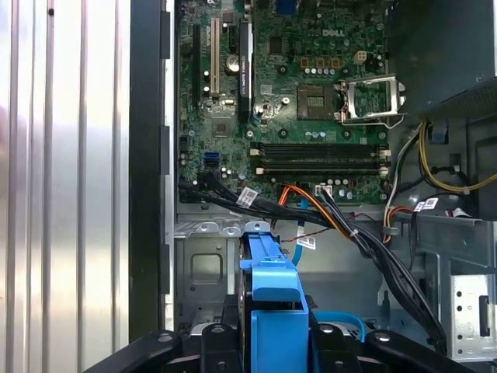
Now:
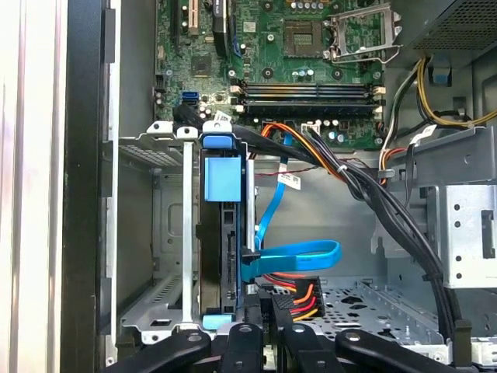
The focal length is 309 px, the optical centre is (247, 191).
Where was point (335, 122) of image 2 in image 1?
[345, 181]
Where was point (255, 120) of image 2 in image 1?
[273, 179]
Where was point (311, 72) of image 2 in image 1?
[323, 134]
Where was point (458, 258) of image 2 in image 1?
[459, 337]
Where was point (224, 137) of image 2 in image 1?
[265, 236]
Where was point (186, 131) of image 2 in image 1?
[230, 231]
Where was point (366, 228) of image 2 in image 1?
[372, 273]
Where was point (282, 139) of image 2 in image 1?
[298, 201]
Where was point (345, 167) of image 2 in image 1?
[356, 231]
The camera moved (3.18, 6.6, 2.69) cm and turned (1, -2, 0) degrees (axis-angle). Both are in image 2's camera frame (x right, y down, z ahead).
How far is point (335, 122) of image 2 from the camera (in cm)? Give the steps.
Same point in image 1: (345, 181)
Lens distortion: small
Without the rotation = (345, 181) rotated by (-1, 2, 0) degrees = (357, 186)
Shift in y = 186 - 122 = 64 px
Pixels from centre = 186 - 191 = -5 px
Depth = (focal length × move down - pixels from centre × move ahead) / shift = (309 × 6.6 - (-5) × 2.69) / 64 = (2039.4 - (-13.45)) / 64 = 2052.85 / 64 = 32.1 cm
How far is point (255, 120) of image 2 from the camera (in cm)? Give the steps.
Same point in image 1: (273, 179)
Lens distortion: small
Without the rotation = (273, 179) rotated by (-1, 2, 0) degrees = (284, 184)
Shift in y = 184 - 120 = 64 px
Pixels from centre = 184 - 191 = -7 px
Depth = (focal length × move down - pixels from centre × move ahead) / shift = (309 × 6.6 - (-7) × 2.69) / 64 = (2039.4 - (-18.83)) / 64 = 2058.23 / 64 = 32.2 cm
